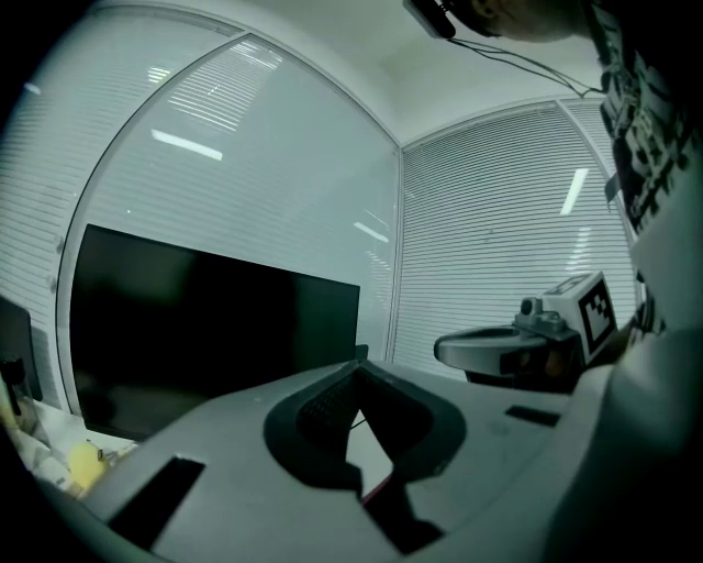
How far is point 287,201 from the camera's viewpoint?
50.2 centimetres

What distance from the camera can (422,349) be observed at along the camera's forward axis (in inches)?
28.94

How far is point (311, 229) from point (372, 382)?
56.2 cm

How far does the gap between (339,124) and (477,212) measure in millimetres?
819

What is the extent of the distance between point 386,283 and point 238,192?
2.416 feet

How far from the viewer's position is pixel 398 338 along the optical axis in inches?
32.92

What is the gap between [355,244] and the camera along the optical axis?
2.344 ft

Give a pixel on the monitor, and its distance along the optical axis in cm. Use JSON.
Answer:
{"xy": [209, 329], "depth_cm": 22.2}

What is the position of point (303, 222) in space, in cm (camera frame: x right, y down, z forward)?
(-17.9, -19.4, 54.5)

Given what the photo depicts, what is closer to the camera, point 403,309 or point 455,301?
point 455,301

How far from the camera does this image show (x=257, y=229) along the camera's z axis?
43.8cm

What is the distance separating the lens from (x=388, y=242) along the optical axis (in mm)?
884

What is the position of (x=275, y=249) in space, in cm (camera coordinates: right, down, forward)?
(-24.7, -9.1, 47.6)

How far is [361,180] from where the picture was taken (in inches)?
30.06

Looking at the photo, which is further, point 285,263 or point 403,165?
point 403,165

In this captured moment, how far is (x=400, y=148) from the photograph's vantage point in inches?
40.56

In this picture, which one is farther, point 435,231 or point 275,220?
point 435,231

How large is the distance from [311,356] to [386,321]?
56.8 centimetres
